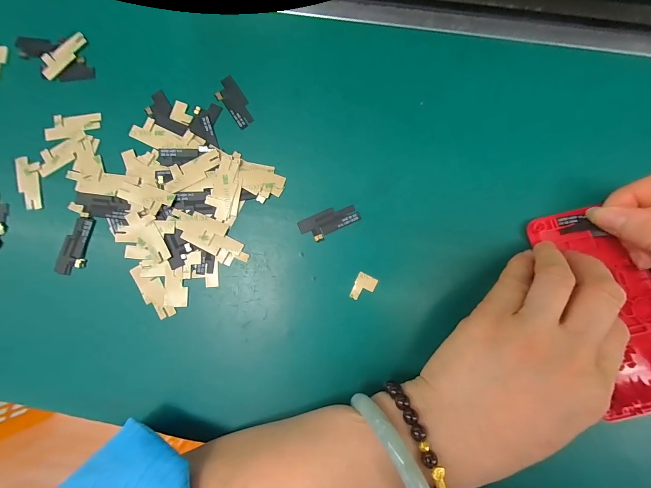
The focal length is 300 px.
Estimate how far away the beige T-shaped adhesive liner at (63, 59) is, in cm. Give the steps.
Opposite edges: (41, 73), (84, 36)
Actual size ≈ 4.2 cm
Size in the image = √((84 − 41)² + (73 − 36)²) = 57 px
Depth = focal length × actual size / size in the image = 300 × 4.2 / 57 = 22.1 cm
